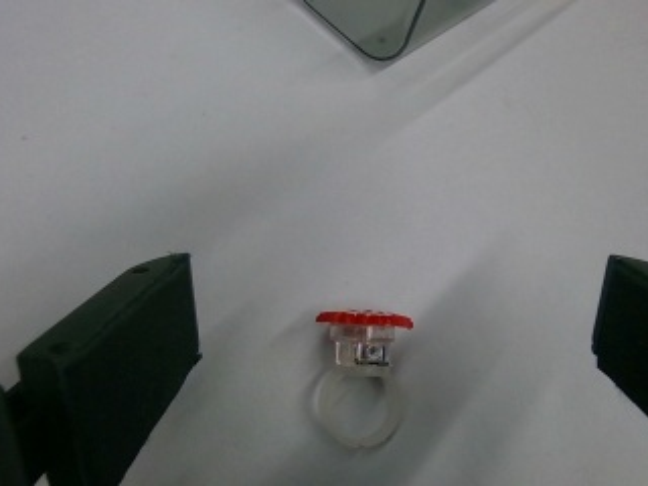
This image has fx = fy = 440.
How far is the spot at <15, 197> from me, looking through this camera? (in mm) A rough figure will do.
124
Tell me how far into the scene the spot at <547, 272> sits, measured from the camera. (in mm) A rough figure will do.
143
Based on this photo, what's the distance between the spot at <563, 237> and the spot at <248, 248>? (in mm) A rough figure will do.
109
